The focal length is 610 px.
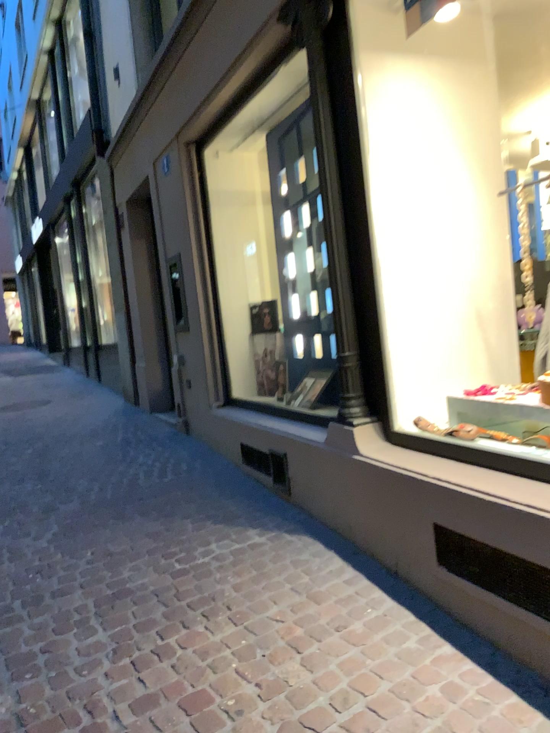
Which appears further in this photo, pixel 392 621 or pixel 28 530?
pixel 28 530

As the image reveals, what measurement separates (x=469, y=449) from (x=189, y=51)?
3246 millimetres

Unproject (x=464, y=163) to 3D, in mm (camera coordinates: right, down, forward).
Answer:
(921, -945, 2953)

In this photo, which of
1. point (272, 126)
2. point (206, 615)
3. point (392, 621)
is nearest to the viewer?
point (392, 621)

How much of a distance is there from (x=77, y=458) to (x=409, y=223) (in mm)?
3295

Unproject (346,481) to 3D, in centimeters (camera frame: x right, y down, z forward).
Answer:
(34, 58, 287)

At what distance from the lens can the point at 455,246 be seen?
294 cm

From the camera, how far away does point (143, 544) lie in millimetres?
3154

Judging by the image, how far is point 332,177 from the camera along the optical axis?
111 inches

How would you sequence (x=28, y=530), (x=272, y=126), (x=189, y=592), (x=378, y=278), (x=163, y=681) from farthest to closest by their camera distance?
(x=272, y=126), (x=28, y=530), (x=378, y=278), (x=189, y=592), (x=163, y=681)

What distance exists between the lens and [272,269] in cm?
485

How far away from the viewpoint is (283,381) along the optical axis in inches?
182

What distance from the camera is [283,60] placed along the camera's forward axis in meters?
3.33

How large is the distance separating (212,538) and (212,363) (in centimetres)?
190

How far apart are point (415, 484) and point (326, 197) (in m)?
1.35

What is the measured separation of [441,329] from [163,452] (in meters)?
2.73

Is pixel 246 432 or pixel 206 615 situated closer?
pixel 206 615

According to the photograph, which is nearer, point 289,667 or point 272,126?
point 289,667

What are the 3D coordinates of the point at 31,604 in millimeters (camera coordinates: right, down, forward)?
(-1054, 1070, 2656)

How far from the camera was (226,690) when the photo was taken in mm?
1977

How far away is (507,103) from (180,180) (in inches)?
94.8

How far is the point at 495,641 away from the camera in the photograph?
203 cm

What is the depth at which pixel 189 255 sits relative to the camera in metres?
4.80
